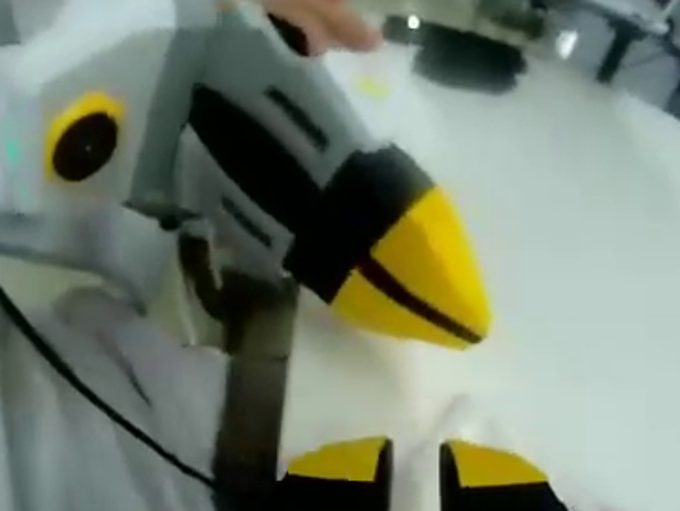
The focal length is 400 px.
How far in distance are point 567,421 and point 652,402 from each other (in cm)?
6.9

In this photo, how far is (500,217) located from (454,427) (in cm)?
14.8

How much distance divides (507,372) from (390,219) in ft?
0.395

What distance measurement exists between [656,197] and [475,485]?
0.390 metres

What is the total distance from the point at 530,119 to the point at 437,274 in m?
0.330

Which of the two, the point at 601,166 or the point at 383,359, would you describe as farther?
the point at 601,166

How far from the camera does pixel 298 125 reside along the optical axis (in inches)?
3.98

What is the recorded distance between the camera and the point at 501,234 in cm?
23.9

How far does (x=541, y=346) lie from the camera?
18.8 centimetres

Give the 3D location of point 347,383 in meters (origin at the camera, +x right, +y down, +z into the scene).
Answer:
(0.002, 0.055, 0.167)

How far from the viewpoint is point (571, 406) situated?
166 mm

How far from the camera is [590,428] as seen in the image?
0.519 feet

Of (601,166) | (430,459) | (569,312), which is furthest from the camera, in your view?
(601,166)

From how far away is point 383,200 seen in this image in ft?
0.336

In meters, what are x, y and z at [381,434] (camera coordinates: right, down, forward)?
(0.015, 0.074, 0.153)

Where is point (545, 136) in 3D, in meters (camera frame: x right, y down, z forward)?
(0.195, -0.117, 0.337)

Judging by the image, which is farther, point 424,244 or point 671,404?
point 671,404

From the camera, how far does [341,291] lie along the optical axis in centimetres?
11.6

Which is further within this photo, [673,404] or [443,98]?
[443,98]

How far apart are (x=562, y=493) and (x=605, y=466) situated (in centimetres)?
3.1

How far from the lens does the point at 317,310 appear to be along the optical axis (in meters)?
0.189

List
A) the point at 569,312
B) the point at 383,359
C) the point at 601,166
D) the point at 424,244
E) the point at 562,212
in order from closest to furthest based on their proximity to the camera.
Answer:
the point at 424,244 < the point at 383,359 < the point at 569,312 < the point at 562,212 < the point at 601,166

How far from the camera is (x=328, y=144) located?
102 millimetres
